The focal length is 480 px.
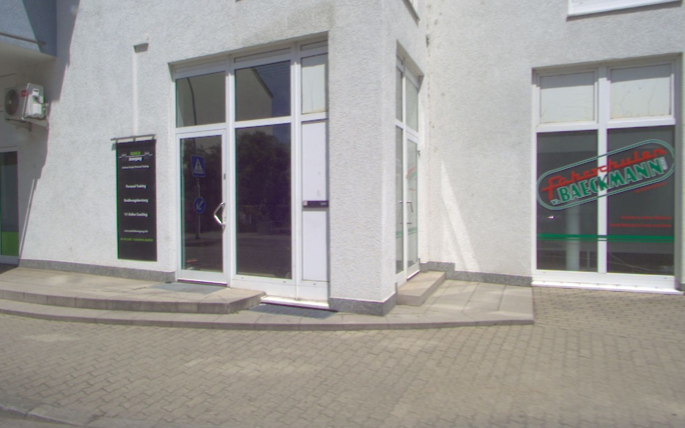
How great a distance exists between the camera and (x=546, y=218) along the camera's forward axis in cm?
785

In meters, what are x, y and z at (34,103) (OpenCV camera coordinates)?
(-5.31, -1.83, 7.91)

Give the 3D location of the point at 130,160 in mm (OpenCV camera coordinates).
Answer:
(-3353, -803, 7340)

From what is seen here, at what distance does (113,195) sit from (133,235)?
788mm

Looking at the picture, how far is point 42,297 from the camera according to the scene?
20.7 ft

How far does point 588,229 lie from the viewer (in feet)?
25.1

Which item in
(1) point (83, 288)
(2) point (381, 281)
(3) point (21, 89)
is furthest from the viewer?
(3) point (21, 89)

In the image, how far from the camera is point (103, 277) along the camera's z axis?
24.7 feet

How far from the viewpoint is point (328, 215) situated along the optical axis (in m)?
6.06

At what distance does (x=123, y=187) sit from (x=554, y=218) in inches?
271

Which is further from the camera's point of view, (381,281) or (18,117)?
(18,117)

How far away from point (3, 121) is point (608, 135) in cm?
1100

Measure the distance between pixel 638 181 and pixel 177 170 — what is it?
22.6ft

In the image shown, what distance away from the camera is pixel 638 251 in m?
7.45

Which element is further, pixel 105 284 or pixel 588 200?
pixel 588 200

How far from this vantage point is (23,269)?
841 centimetres

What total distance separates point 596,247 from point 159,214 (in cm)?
674

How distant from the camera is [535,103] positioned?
7812 mm

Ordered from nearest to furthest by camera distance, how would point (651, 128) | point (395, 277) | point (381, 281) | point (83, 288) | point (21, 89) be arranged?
1. point (381, 281)
2. point (395, 277)
3. point (83, 288)
4. point (651, 128)
5. point (21, 89)

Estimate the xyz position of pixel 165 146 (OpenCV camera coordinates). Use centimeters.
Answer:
(-269, -98, 709)

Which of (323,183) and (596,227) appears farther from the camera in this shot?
(596,227)

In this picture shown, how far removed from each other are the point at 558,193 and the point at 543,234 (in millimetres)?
666

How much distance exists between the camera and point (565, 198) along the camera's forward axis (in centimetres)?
772
